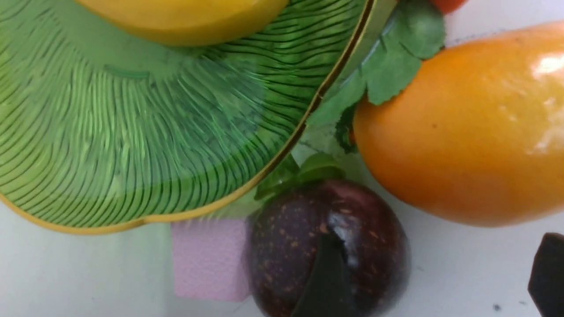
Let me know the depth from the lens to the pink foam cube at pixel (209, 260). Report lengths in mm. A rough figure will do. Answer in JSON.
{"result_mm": 173}
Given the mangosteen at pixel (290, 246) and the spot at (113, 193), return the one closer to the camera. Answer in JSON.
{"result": "mangosteen at pixel (290, 246)"}
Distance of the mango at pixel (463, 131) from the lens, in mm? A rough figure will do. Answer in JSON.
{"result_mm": 119}
